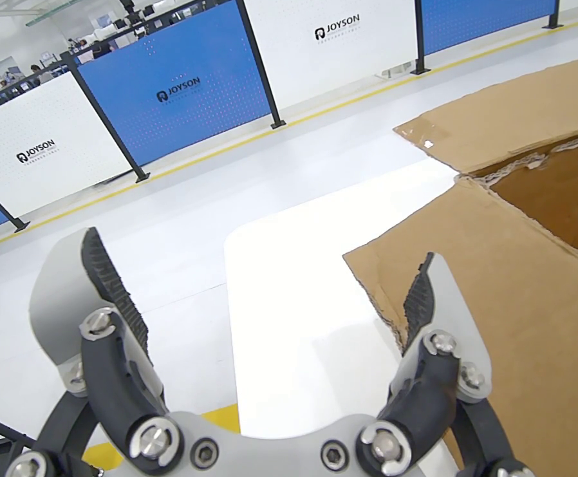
The depth of the spot at 419,17 is 2.70 m.
From where the picture was taken, the spot at 568,71 is about 0.33 m away.
From the lens, the spot at 288,320 is about 0.40 m away.
The camera's distance to the spot at 423,145 comes out to 0.30 m.
Of the spot at 367,150 and the spot at 360,103, the one sitting further away is the spot at 360,103.
